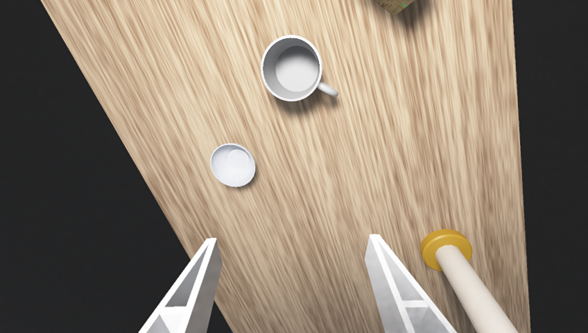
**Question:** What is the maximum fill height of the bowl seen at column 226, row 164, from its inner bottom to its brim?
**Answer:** ~3 cm

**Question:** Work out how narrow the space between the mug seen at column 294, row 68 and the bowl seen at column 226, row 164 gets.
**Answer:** ~11 cm

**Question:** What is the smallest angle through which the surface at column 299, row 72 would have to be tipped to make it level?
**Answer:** ~0 deg

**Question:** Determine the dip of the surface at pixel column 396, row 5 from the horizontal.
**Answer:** ~90 deg

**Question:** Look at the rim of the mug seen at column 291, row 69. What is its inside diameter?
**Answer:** ~8 cm

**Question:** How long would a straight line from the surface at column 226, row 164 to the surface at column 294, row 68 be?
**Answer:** ~22 cm

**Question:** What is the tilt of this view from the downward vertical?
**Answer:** ~22 deg

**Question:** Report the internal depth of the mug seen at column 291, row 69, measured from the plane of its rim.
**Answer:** ~7 cm

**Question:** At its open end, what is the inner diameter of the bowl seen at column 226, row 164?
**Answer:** ~8 cm

